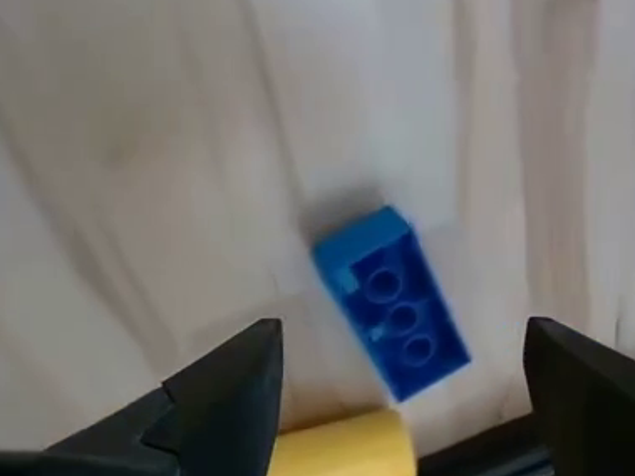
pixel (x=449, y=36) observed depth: 0.16 m
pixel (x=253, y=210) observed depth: 0.17 m
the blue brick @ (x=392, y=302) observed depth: 0.18 m
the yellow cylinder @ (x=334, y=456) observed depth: 0.20 m
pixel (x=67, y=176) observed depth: 0.16 m
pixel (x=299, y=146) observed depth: 0.17 m
